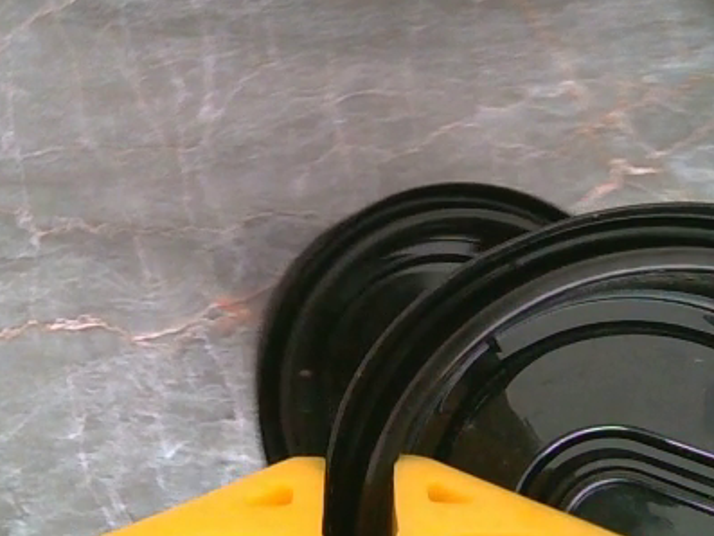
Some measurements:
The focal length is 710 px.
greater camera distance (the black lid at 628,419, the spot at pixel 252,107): The spot at pixel 252,107
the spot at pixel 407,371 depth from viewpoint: 3.4 inches
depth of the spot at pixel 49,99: 7.6 inches
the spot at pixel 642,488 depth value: 4.1 inches
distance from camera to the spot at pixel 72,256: 7.7 inches
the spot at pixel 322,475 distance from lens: 3.4 inches
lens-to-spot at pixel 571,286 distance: 3.4 inches
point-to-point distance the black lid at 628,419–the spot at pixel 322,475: 1.9 inches
